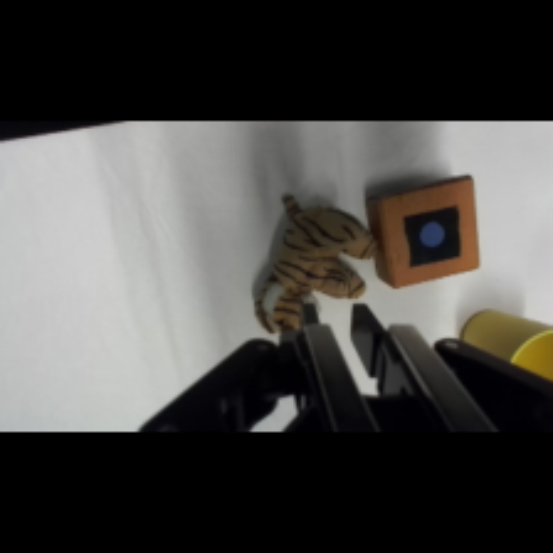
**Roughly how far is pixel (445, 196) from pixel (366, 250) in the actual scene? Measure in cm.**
8.4cm

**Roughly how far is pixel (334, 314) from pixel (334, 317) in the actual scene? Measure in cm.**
0.3cm

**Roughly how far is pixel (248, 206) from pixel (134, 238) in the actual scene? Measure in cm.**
12.0cm

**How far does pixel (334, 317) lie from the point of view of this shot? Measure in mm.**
331mm

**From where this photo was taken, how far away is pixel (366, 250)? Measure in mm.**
293mm

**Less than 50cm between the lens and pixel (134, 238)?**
Yep

